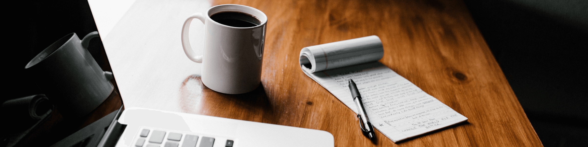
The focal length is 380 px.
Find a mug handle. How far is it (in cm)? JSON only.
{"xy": [187, 40], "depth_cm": 49.2}
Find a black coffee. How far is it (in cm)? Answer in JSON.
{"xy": [235, 19], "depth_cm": 46.6}
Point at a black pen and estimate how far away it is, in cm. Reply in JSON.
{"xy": [361, 111], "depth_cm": 48.8}
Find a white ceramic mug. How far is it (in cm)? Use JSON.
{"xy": [228, 51], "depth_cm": 44.6}
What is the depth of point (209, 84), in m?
0.504
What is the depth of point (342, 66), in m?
0.600
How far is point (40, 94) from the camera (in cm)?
29.4
